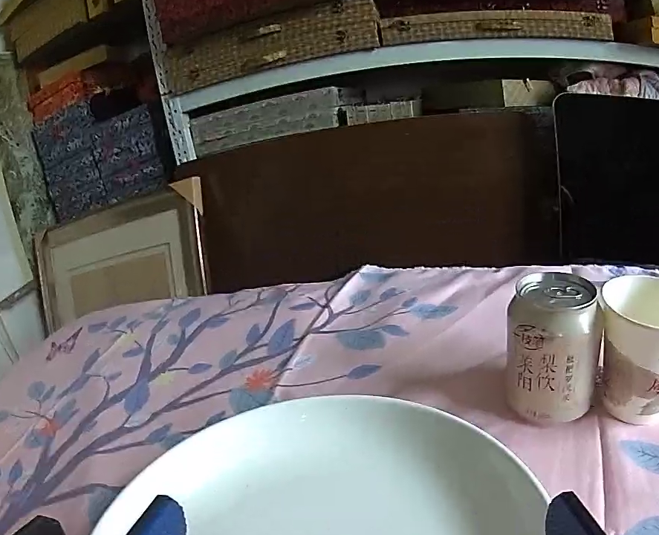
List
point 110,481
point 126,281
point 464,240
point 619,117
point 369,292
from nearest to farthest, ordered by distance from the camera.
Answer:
point 110,481, point 369,292, point 619,117, point 464,240, point 126,281

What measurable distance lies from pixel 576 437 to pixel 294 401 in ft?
0.618

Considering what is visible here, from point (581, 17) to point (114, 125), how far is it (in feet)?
4.155

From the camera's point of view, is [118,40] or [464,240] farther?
[118,40]

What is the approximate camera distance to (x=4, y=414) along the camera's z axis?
0.418m

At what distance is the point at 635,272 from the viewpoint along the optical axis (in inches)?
17.25

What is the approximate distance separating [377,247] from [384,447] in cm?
84.3

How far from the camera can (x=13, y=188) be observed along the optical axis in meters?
1.258

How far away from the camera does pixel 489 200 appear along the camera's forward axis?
982 mm

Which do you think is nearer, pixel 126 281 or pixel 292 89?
pixel 292 89

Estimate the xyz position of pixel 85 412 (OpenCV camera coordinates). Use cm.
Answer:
(-24.4, 12.9, 39.0)

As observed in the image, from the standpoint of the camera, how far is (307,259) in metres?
1.137

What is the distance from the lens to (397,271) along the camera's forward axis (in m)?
0.535

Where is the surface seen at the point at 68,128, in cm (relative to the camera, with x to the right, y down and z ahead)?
(-84.6, -49.9, 128.7)

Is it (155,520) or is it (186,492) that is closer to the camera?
(155,520)

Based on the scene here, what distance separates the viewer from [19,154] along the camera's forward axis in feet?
4.185

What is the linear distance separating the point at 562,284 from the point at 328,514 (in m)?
0.203

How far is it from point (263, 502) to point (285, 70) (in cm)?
99.3

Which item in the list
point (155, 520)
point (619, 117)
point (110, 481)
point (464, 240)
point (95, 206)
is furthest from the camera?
point (95, 206)

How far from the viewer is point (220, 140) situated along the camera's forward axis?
3.816ft

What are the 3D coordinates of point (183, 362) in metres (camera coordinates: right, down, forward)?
(-0.149, 0.092, 0.444)

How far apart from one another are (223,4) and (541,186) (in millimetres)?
821

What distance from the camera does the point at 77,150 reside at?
4.287 feet
